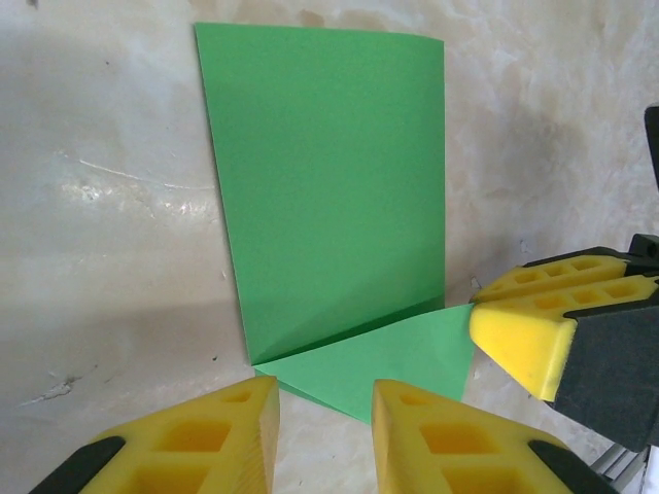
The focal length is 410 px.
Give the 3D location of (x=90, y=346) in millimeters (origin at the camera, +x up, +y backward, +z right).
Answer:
(-23, -97, -56)

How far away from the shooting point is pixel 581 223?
286 mm

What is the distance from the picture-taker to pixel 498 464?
0.058m

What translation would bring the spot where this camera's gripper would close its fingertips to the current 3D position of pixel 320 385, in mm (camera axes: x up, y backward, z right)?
(-14, -52, -2)

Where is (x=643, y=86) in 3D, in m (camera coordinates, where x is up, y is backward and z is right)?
(0.132, -0.324, 0.259)

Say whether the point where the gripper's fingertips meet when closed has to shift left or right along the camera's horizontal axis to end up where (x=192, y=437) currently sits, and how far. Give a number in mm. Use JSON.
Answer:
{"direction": "left", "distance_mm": 24}

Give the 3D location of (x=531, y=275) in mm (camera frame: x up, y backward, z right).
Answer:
(-11, -175, 91)

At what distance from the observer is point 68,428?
97mm

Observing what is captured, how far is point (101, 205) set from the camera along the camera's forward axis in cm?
9.4

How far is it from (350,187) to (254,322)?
0.185 feet

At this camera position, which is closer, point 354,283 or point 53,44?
point 53,44

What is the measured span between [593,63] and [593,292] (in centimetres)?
19.0

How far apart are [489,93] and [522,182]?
5.9cm

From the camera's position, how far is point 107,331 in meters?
0.099

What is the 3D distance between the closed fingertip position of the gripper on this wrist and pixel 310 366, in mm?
48

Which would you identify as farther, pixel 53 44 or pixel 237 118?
pixel 237 118

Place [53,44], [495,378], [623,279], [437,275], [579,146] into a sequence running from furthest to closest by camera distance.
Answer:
[579,146], [495,378], [437,275], [623,279], [53,44]

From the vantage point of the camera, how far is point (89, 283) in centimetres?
9.5

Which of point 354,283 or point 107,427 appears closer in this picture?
point 107,427

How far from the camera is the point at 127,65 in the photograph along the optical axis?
0.093m

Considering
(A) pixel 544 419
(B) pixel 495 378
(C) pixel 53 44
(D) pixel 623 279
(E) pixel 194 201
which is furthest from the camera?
(A) pixel 544 419

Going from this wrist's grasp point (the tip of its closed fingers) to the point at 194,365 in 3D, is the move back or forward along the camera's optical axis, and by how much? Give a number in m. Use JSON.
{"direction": "forward", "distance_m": 0.022}

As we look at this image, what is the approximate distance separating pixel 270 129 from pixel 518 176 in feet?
0.512

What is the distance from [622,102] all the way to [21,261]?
37.8cm

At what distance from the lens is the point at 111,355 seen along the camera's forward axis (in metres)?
0.101

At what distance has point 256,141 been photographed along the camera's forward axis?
0.117 m

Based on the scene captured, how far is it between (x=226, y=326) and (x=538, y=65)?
0.684 ft
